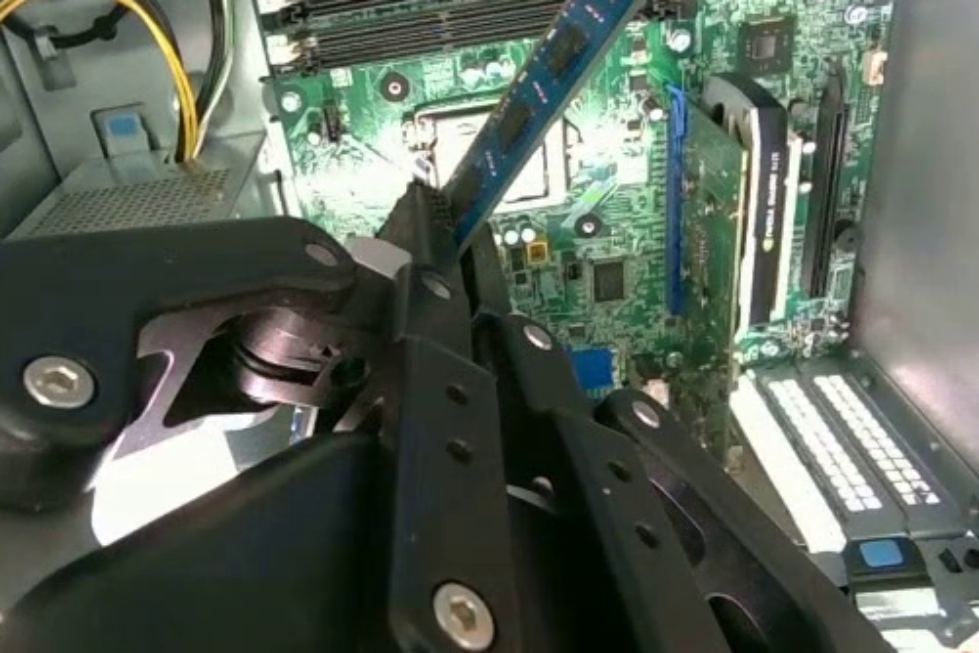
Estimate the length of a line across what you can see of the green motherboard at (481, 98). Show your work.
Actual size ≈ 25.2 cm
Opposite edges: (271, 68), (871, 154)
Apparent size = √((871 - 271)² + (154 - 68)²) = 606 px
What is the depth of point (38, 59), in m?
0.324
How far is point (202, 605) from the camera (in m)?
0.064
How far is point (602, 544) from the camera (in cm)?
8.3
